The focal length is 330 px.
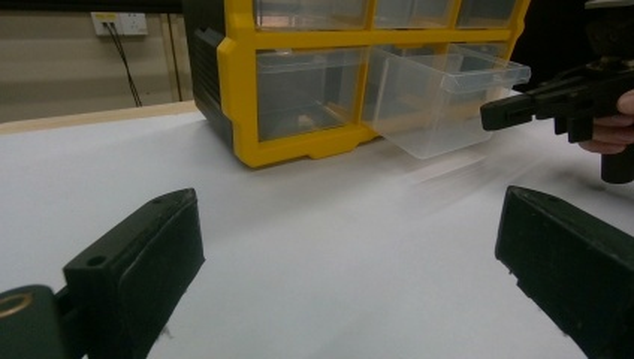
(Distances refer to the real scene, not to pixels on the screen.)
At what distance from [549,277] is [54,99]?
1.492m

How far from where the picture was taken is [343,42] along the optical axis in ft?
0.950

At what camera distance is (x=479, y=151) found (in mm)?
383

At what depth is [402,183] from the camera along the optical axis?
1.025 ft

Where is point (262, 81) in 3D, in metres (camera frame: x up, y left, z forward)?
(0.085, 0.047, 0.281)

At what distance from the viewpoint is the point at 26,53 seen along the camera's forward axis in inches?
41.26

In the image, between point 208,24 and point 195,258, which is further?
point 208,24

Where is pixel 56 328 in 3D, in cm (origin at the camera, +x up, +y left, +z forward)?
(-2.4, 4.2, 5.1)

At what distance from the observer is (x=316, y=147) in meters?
0.327

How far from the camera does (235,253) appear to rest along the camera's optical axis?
22.0cm

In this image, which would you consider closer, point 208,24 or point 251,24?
point 251,24

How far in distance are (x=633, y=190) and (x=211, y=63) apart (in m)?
0.436

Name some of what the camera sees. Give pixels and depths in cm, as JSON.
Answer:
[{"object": "cabinet", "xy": [239, 90], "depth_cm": 25.6}, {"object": "wall socket", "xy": [120, 23], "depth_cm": 112.4}]

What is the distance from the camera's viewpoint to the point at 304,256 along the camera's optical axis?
0.222 meters

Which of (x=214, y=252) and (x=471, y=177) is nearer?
(x=214, y=252)

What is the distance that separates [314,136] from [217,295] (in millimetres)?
183

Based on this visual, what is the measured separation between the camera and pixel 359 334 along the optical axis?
176mm

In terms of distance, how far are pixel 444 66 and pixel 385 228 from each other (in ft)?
0.751
